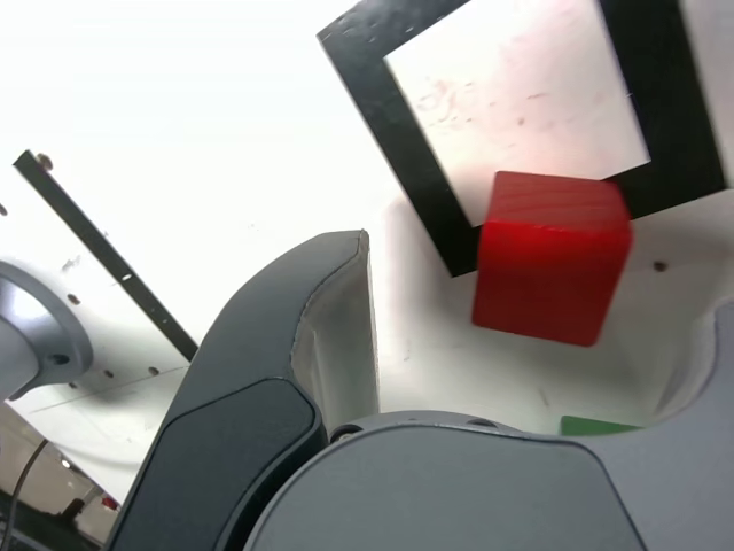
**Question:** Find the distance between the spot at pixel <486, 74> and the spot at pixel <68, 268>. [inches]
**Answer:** 10.5 in.

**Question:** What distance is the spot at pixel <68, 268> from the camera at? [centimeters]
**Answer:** 27.6 cm.

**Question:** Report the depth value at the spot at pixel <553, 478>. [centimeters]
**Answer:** 5.3 cm.

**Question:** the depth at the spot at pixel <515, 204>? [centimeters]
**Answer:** 13.4 cm.

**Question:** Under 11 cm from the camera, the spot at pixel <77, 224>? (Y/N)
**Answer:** N.

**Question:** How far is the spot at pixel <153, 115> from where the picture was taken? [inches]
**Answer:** 7.7 in.

